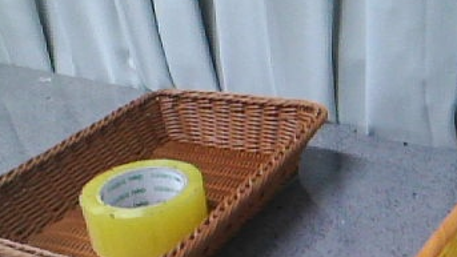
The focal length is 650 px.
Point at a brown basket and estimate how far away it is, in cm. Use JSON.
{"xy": [245, 141], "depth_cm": 74.9}
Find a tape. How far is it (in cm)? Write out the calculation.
Location: (128, 224)
Endpoints: (87, 225), (204, 196)
Apparent size = √((204 - 87)² + (225 - 196)²) = 121 px
Real size ≈ 10.5 cm
Depth = focal length · real size / apparent size = 650 · 10.5 / 121 = 56.4 cm
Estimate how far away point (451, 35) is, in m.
0.659
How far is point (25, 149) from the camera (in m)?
0.838
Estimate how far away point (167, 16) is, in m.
0.877
